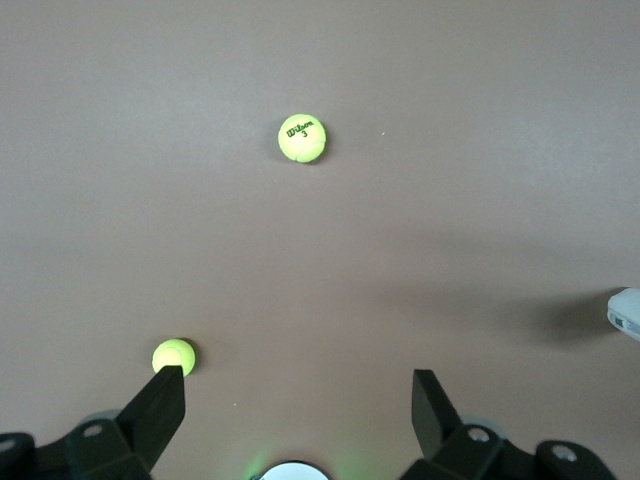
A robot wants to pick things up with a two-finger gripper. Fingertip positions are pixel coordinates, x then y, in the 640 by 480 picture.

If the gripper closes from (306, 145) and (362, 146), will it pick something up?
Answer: No

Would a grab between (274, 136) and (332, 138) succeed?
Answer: Yes

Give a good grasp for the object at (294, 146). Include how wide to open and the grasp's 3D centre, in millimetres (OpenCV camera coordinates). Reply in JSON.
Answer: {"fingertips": [[284, 162], [322, 116]], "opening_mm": 86, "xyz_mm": [-29, -153, 566]}

